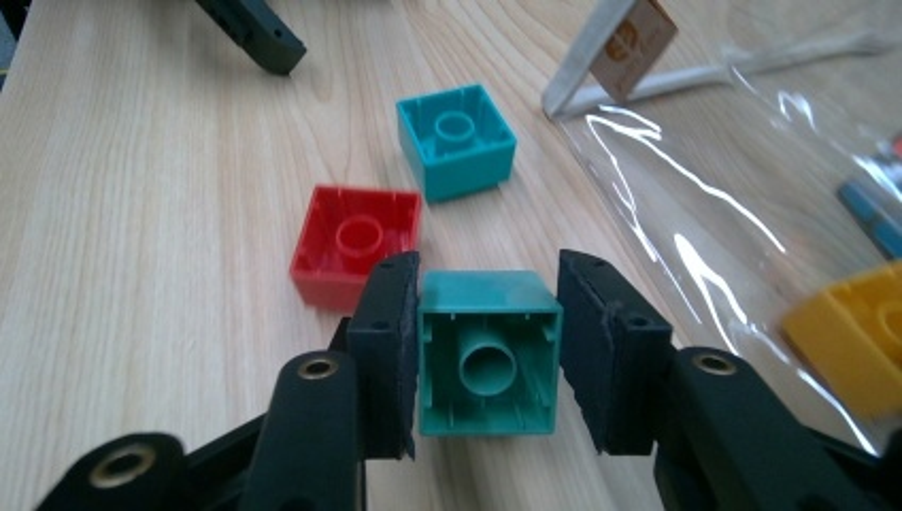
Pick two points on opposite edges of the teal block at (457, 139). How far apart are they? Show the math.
Physical size ≈ 3.6 cm
Endpoints: (445, 91), (471, 192)
Apparent size = sqrt((471 - 445)^2 + (192 - 91)^2) = 104 px
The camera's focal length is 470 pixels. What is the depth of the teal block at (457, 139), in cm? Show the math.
Depth = focal length * physical size / apparent size = 470 * 3.6 / 104 = 16.3 cm
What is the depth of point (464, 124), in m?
0.154
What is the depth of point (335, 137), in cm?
18.0
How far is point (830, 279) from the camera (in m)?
0.150
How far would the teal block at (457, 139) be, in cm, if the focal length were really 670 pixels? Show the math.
Depth = focal length * physical size / apparent size = 670 * 3.6 / 104 = 23.2 cm
